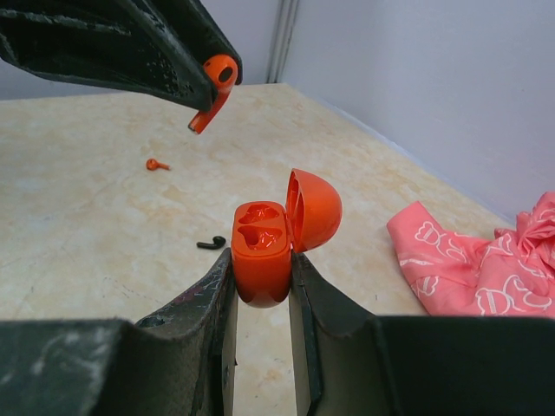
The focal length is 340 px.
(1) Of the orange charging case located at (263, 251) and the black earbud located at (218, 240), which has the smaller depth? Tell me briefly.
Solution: Should be the orange charging case.
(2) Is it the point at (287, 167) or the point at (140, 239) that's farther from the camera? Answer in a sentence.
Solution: My answer is the point at (287, 167).
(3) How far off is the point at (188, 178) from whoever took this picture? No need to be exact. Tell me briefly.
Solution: Somewhere near 19 inches.
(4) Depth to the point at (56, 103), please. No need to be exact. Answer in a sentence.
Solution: I'd estimate 22 inches.
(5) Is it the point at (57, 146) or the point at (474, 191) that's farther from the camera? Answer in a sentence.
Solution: That would be the point at (474, 191).
